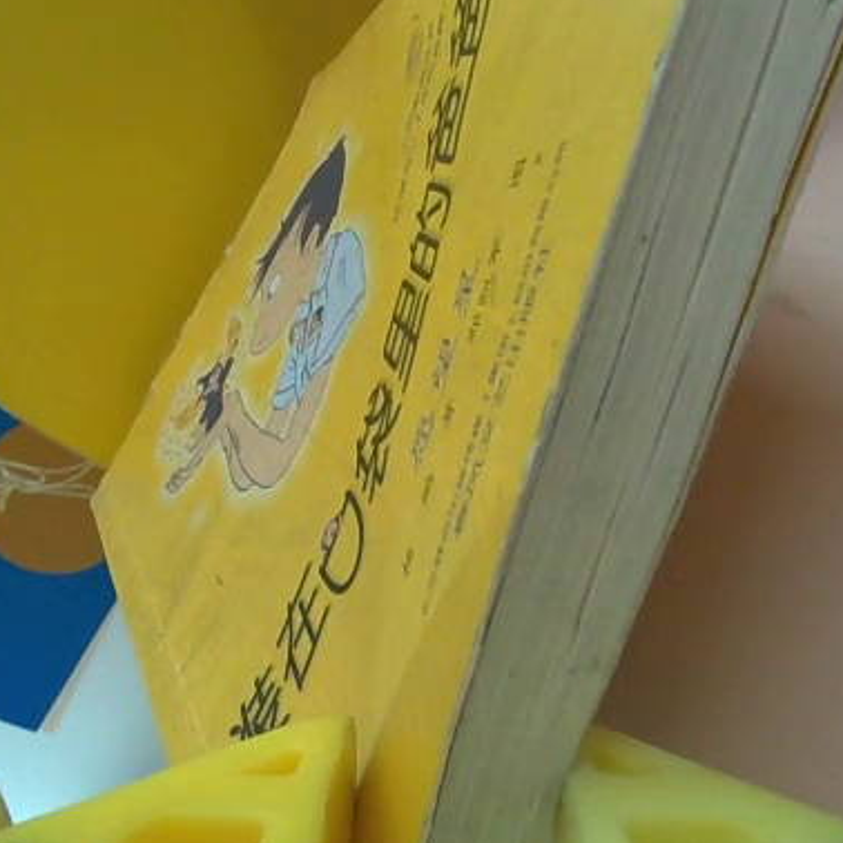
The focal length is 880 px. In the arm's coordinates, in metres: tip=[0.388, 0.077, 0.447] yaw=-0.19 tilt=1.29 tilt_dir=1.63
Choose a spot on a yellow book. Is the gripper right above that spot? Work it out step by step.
Yellow book: pixel (460, 402)
Where the gripper would land: (445, 759)
Error right in the image ≈ 0.021 m
Error up in the image ≈ 0.023 m
Image right, in the arm's axes = (cos(yaw), sin(yaw)) = (cos(-0.19), sin(-0.19)) = (0.982, -0.189)
Image up, in the arm's axes = (-sin(yaw), cos(yaw)) = (0.189, 0.982)
Move = error right * image right + error up * image up = 0.021 * (0.982, -0.189) + 0.023 * (0.189, 0.982) = (0.025, 0.019) m
Target = tip + move = (0.388, 0.077) + (0.025, 0.019) = (0.413, 0.096) m
Distance to move = sqrt(0.025^2 + 0.019^2) = 0.031 m
Lined up (within 0.02 m)? 0.031 >= 0.02, so no
